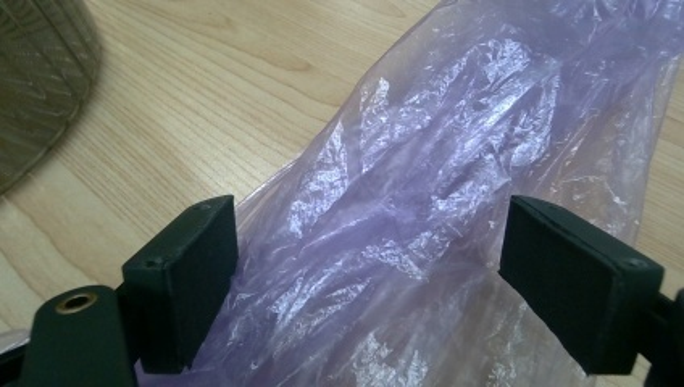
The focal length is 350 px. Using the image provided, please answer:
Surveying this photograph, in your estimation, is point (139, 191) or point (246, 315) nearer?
point (246, 315)

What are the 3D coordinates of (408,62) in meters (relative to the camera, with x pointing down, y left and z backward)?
(-0.055, -0.028, -0.147)

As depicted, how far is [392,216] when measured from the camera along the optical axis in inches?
4.47

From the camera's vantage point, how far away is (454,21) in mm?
157

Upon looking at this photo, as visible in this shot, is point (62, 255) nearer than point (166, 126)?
Yes

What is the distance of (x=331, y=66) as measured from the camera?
0.498 feet

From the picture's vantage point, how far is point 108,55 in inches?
6.10

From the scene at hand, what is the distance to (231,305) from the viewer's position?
96 mm

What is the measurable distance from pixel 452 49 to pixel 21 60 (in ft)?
0.506

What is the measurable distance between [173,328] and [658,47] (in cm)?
20.4

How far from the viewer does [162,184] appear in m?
0.122

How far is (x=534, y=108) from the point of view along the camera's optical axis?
0.132 meters

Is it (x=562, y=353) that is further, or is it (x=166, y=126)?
(x=166, y=126)

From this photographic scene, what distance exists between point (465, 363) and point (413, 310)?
0.019 meters

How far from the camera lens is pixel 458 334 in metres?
0.098

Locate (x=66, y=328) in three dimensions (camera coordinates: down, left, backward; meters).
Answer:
(0.020, 0.041, -0.052)

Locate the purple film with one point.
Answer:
(450, 121)

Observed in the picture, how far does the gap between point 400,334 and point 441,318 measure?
0.013m
